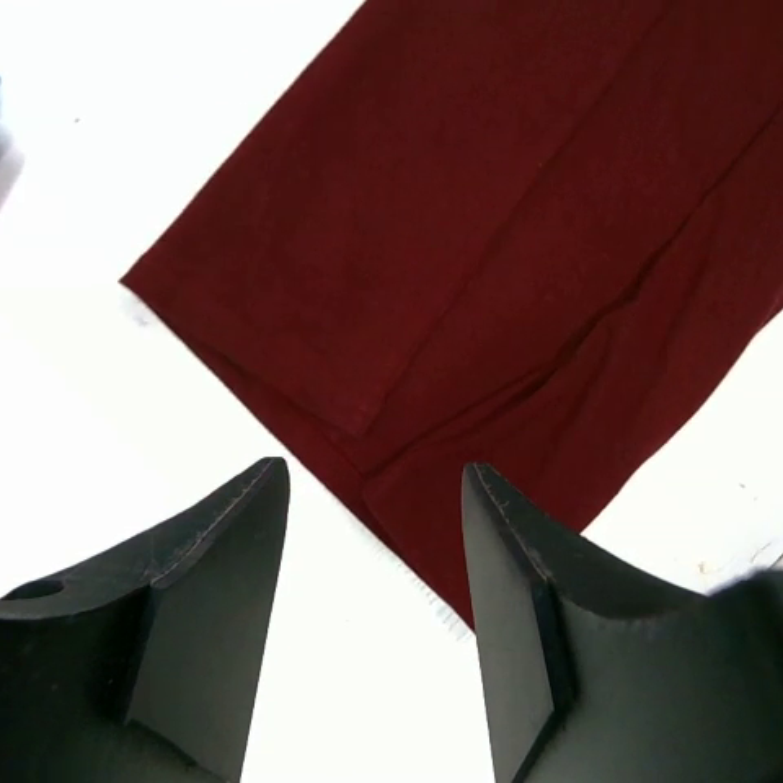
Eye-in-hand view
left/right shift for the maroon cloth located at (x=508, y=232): 0.060 m to the right
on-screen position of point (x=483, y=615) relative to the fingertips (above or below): below
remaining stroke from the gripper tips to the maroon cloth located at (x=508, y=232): 0.185 m
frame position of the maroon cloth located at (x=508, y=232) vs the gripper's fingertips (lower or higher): higher
